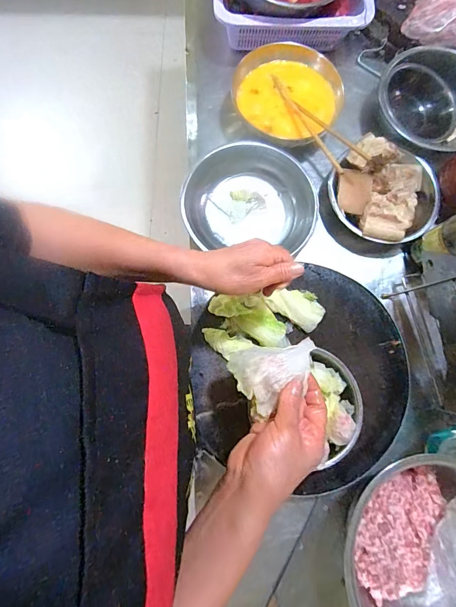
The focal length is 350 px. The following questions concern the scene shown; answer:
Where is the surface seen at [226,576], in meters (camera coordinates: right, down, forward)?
(-0.002, 0.214, 0.322)

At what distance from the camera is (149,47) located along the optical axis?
1419 mm

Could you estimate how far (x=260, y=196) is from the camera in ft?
1.93

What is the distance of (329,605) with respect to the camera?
1.759 ft

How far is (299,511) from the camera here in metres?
0.56

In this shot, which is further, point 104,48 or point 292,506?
point 104,48

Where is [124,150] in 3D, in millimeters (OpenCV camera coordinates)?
(-492, -732, 1540)

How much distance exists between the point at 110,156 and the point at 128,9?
772mm

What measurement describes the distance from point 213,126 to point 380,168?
318 millimetres

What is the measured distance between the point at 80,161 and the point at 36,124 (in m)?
0.30

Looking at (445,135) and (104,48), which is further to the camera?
(104,48)

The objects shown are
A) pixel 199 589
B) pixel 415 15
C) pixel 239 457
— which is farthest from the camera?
pixel 415 15

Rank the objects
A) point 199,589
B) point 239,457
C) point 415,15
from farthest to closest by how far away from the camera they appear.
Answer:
point 415,15
point 239,457
point 199,589

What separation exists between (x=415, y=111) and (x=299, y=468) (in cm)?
62.2

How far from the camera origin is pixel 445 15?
0.53 m

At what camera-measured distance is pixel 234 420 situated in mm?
528

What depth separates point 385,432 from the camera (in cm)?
53.4

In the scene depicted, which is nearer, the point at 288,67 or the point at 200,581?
the point at 200,581

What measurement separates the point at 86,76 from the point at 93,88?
66 millimetres

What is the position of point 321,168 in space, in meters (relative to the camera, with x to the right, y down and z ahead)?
(0.172, -0.256, 0.621)

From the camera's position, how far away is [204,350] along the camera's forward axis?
0.53 m

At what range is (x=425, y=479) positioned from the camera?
52.4 centimetres

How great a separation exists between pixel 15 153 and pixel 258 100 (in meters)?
1.66
